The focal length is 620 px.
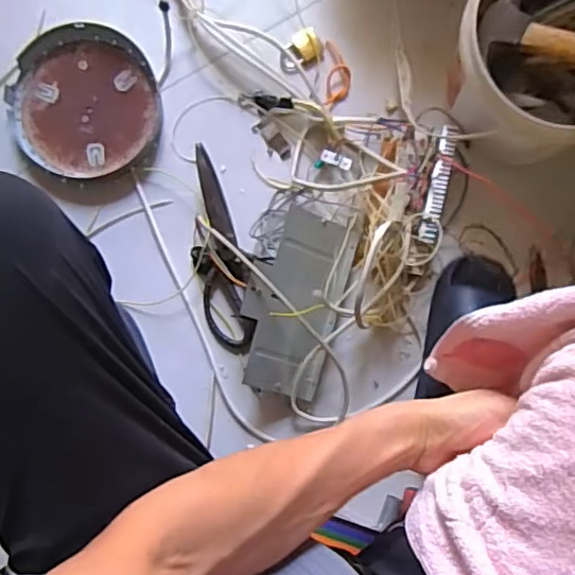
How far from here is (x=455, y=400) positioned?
0.48 metres

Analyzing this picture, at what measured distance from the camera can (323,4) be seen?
35.69 inches

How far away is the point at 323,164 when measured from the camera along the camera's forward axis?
871 millimetres

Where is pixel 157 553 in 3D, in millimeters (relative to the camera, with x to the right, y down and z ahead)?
(-77, 158, 343)

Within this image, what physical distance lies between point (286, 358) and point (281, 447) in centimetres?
36.2

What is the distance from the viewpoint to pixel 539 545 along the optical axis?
36.7cm

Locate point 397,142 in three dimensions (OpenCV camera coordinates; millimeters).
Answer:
(146, -183, 867)

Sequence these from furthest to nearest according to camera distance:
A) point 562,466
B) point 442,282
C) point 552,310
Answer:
1. point 442,282
2. point 552,310
3. point 562,466

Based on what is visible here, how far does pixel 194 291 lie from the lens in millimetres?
841

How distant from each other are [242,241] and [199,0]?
320 millimetres

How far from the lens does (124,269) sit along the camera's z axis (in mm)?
843

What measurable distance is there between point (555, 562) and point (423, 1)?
32.12 inches

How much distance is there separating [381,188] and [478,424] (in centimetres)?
43.4

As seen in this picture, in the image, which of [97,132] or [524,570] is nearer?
[524,570]

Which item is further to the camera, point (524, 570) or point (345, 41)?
point (345, 41)

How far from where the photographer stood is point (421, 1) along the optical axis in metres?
0.95

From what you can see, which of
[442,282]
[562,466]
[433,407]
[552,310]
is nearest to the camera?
[562,466]

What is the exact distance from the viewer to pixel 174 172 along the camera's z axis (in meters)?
0.87

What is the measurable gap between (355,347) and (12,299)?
530 millimetres

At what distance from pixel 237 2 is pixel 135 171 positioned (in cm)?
26.4

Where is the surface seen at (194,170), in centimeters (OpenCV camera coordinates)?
(-12.3, -14.6, 85.1)

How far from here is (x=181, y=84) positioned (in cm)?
88.5

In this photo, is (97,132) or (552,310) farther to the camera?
(97,132)
